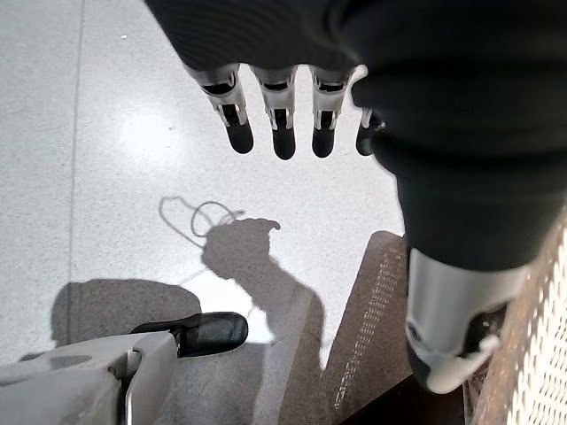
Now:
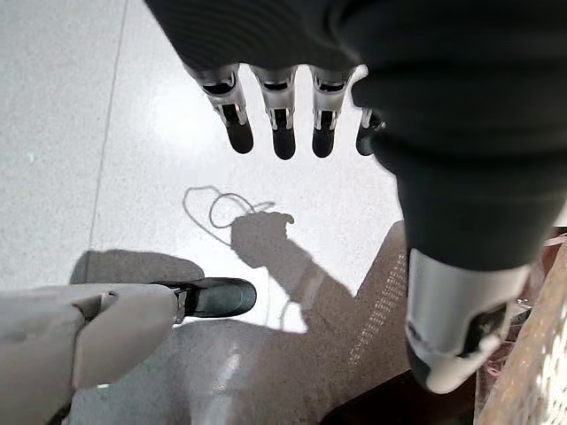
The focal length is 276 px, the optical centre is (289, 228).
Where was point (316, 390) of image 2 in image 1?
[318, 410]
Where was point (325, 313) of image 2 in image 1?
[317, 332]
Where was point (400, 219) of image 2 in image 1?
[378, 229]
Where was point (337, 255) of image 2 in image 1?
[322, 273]
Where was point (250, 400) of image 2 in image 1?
out of view
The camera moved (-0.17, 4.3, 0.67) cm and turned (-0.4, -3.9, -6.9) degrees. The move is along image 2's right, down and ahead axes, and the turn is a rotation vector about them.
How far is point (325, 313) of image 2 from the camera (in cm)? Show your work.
In image 1: (317, 332)
Lens distortion: small
Without the rotation = (317, 332) rotated by (0.4, 3.9, 6.9) degrees = (323, 334)
Shift in y = 334 − 313 = 21 px
Pixels from centre = 334 − 228 = 106 px
Depth = (focal length × move down − pixels from centre × move ahead) / shift = (276 × 4.3 − 106 × 0.67) / 21 = (1186.8 − 71.02) / 21 = 1115.78 / 21 = 53.1 cm
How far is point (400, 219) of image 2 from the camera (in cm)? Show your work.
In image 1: (378, 229)
Lens distortion: small
Without the rotation = (378, 229) rotated by (0.4, 3.9, 6.9) degrees = (399, 239)
Shift in y = 239 − 219 = 20 px
Pixels from centre = 239 − 228 = 11 px
Depth = (focal length × move down − pixels from centre × move ahead) / shift = (276 × 4.3 − 11 × 0.67) / 20 = (1186.8 − 7.37) / 20 = 1179.43 / 20 = 59.0 cm
